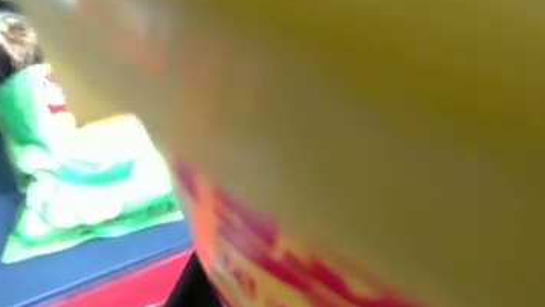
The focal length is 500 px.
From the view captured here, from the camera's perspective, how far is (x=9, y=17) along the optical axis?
0.418 meters

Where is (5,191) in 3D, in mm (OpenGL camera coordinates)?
(-234, -35, -466)

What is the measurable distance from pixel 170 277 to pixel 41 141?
0.157 m

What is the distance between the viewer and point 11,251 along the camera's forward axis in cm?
41.5

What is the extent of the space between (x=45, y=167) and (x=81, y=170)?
2.6cm

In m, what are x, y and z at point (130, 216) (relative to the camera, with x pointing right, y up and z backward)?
(-0.125, -0.057, -0.456)

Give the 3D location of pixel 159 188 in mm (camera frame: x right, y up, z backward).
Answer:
(-99, -32, -457)

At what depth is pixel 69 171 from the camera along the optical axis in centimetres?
41.1

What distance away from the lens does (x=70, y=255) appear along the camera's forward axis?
433 mm

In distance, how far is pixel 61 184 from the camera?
0.411 metres

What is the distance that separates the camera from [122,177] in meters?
0.434

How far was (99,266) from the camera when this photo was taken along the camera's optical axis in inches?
17.00

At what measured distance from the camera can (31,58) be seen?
41.4 cm

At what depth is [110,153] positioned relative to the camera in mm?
426
